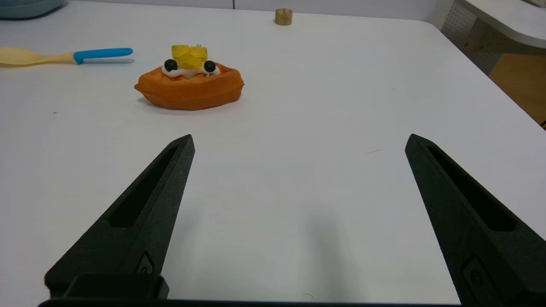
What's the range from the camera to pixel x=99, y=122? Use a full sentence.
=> The z-distance from the camera to pixel x=99, y=122 is 28.7 centimeters.
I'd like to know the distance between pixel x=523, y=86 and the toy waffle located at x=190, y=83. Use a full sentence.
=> The segment joining pixel x=523, y=86 and the toy waffle located at x=190, y=83 has a length of 237.4 centimeters.
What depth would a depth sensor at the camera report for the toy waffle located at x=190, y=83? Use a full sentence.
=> Looking through the camera, the toy waffle located at x=190, y=83 is about 28.1 centimeters away.
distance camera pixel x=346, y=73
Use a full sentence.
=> Pixel x=346, y=73 lies at roughly 38.7 centimeters from the camera.
